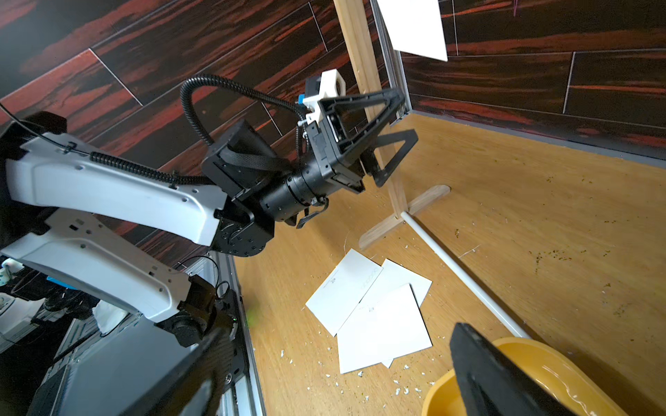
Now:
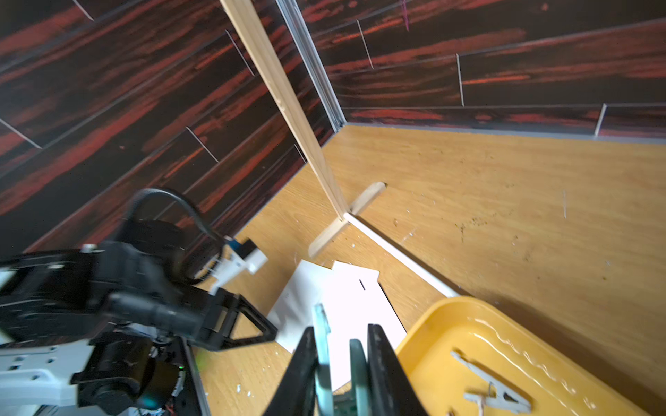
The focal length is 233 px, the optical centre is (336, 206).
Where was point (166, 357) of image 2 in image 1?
[223, 307]
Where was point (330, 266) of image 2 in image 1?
[379, 263]
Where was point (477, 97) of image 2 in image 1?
[587, 107]
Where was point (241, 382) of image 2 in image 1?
[285, 349]
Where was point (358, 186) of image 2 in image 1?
[418, 184]
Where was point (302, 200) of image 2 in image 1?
hidden
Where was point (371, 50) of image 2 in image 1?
[461, 34]
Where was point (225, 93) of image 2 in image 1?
[298, 67]
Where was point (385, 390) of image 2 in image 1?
on the gripper
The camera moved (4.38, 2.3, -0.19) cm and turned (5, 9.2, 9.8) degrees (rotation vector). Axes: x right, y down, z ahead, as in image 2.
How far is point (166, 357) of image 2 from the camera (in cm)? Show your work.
Match in image 1: (223, 307)
Lens distortion: small, but non-square pixels can throw off triangulation
Depth by eye ≈ 45.2 cm
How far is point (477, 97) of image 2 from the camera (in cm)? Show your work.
Match in image 1: (587, 107)
Lens distortion: small, but non-square pixels can throw off triangulation
Depth by eye ≈ 51.3 cm
